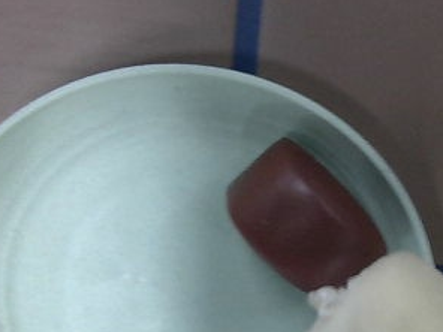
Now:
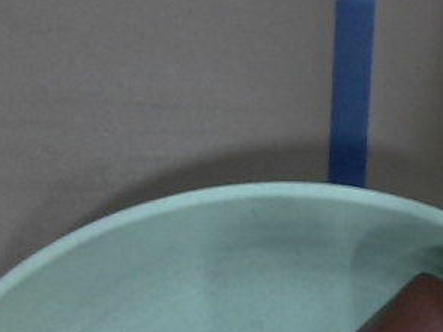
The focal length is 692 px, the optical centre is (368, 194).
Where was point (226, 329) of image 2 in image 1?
[158, 174]
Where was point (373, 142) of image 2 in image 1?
[261, 55]
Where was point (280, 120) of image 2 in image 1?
[200, 35]
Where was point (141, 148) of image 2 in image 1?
[108, 47]
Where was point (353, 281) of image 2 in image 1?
[245, 147]
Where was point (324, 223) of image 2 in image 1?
[222, 101]
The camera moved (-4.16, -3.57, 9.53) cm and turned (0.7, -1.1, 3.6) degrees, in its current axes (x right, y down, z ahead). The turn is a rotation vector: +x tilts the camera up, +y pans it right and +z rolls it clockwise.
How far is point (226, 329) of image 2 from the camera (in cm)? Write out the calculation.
Match in image 1: (158, 174)
Lens distortion: small
Corrected for the turn = (158, 174) rotated by (-0.7, 1.1, -3.6) degrees = (172, 195)
Disparity in y = 195 - 329 = -134 px
Pixels from centre = 195 - 194 = 1 px
Depth = (focal length * move down - pixels from centre * move ahead) / disparity = (692 * (-3.57) - 1 * 9.53) / (-134) = (-2470.44 - 9.53) / (-134) = -2479.97 / (-134) = 18.5 cm
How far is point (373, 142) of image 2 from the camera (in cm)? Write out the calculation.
Match in image 1: (261, 55)
Lens distortion: small
Corrected for the turn = (261, 55) rotated by (-0.7, 1.1, -3.6) degrees = (267, 71)
Disparity in x = 267 - 373 = -106 px
Pixels from centre = 267 - 368 = -101 px
Depth = (focal length * move right - pixels from centre * move ahead) / disparity = (692 * (-4.16) - (-101) * 9.53) / (-106) = (-2878.72 - (-962.53)) / (-106) = -1916.19 / (-106) = 18.1 cm
